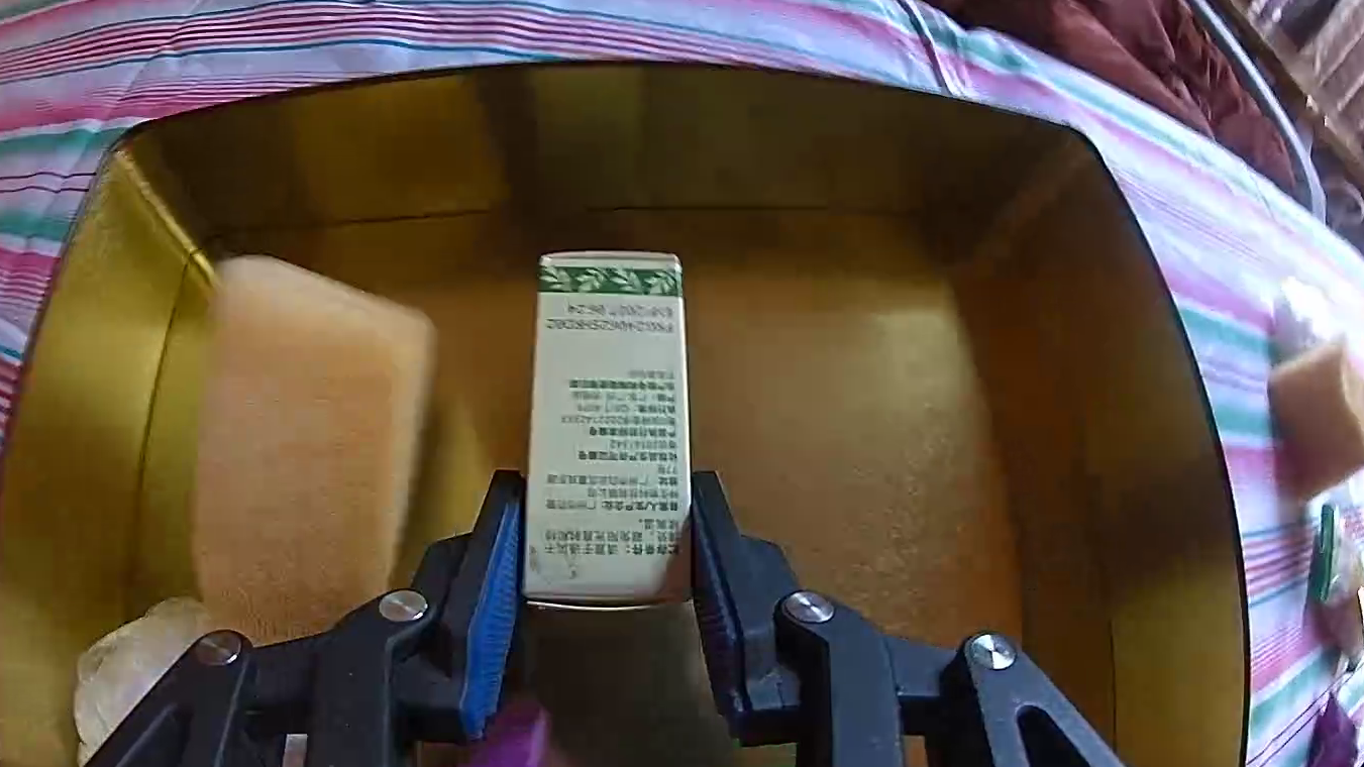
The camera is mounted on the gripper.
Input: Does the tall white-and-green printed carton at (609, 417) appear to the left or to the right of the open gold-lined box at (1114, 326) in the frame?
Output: left
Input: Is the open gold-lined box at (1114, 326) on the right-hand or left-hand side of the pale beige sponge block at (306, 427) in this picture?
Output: right
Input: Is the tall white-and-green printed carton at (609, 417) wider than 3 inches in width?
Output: no
